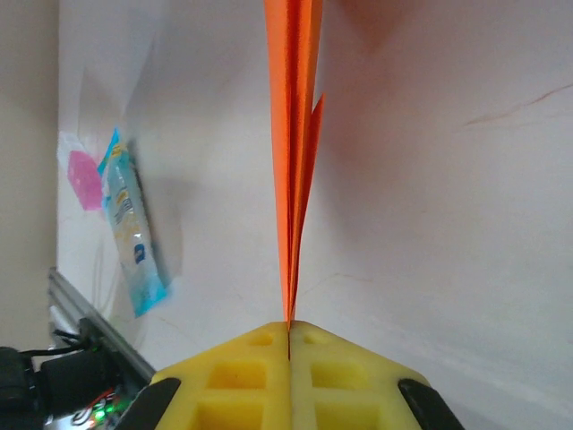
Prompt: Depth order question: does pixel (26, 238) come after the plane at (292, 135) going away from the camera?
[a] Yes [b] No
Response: a

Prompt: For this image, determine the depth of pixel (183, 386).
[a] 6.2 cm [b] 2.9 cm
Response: a

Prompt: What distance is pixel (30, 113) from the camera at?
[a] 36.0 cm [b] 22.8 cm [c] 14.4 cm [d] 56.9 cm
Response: d

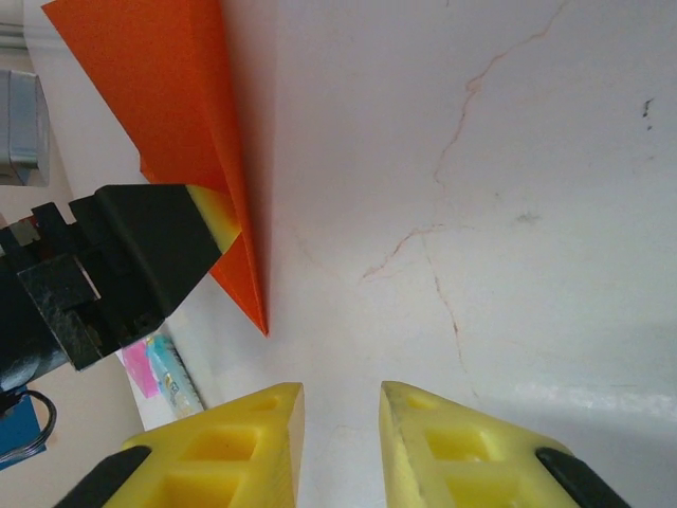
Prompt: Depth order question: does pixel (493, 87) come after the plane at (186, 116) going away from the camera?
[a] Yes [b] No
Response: b

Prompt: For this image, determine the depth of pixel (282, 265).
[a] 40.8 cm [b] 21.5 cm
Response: b

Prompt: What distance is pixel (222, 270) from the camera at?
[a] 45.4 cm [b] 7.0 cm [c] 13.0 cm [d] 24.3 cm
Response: d

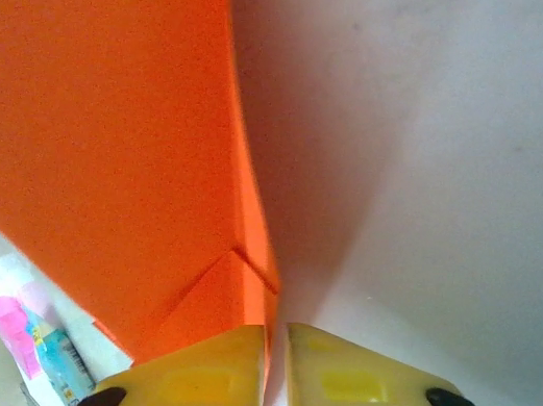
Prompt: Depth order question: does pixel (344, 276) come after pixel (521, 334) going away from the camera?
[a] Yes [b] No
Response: a

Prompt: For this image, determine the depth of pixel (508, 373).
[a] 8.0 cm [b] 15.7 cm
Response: a

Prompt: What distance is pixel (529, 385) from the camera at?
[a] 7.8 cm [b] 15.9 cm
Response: a

